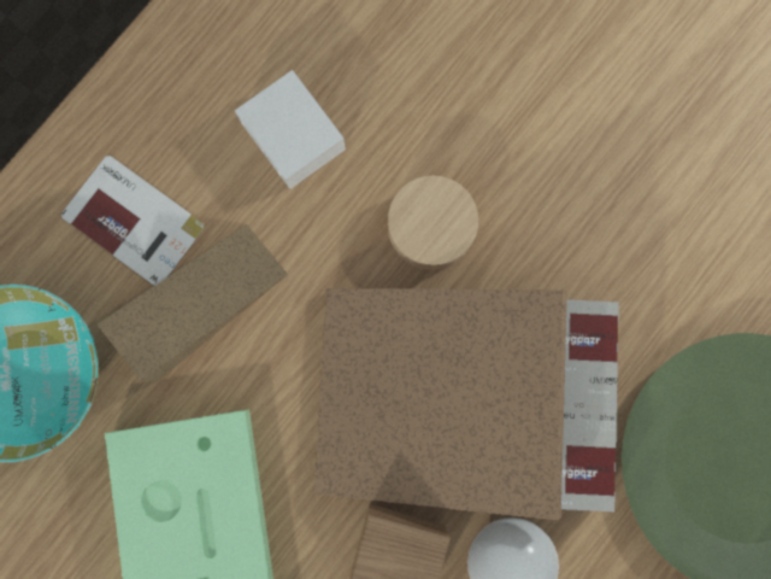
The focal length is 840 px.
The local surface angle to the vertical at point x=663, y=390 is 69°.
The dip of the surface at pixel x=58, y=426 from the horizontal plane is 40°.
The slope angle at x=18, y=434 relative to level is 36°.
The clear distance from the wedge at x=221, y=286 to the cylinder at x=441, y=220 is 7.4 centimeters.
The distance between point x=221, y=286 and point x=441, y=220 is 15.4 centimeters.
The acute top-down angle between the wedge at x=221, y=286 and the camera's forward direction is 49°.
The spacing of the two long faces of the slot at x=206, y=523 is 0.8 centimeters.
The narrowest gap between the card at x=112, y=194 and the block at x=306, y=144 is 6.3 centimeters.
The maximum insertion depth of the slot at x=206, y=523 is 0.3 centimeters.
